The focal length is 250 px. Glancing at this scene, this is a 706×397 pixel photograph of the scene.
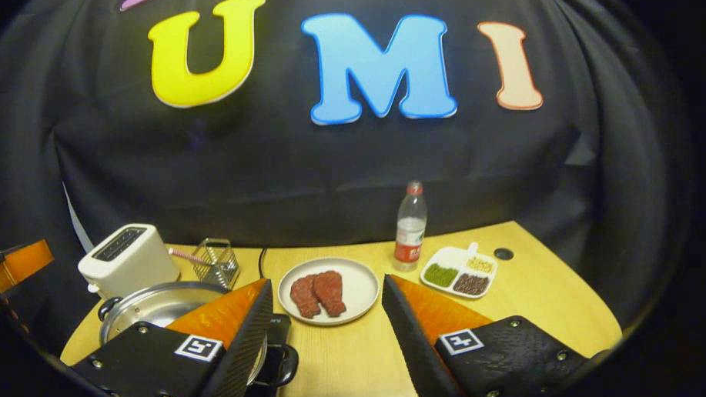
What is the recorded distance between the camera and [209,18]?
356mm

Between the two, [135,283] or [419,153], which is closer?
[135,283]

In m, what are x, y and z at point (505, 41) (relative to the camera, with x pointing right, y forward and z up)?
(0.463, 0.463, 0.483)

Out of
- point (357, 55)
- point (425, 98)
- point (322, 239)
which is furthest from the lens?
point (322, 239)

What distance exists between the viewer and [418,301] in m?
0.12

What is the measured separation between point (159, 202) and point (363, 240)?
56.4cm

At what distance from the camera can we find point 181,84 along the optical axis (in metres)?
0.41

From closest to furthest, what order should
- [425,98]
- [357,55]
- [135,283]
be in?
1. [135,283]
2. [357,55]
3. [425,98]

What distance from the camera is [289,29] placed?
1.399 ft

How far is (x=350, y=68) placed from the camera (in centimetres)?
48.5

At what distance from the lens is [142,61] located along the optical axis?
13.61 inches

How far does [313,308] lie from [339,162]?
0.37 meters

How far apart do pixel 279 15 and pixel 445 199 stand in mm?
675

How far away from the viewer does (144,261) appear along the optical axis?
0.35 meters

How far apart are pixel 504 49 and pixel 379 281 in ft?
2.52

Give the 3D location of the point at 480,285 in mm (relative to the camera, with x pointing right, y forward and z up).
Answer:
(280, 454, -216)

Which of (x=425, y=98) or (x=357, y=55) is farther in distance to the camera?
(x=425, y=98)

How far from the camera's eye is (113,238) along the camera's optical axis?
0.35 metres

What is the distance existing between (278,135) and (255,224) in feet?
0.89

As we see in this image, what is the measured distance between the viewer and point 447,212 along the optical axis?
2.150 feet

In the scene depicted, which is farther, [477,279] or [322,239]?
[322,239]

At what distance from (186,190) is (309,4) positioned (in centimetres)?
61.4

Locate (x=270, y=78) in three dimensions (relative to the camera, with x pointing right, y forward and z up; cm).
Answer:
(-17.9, 47.2, 30.4)
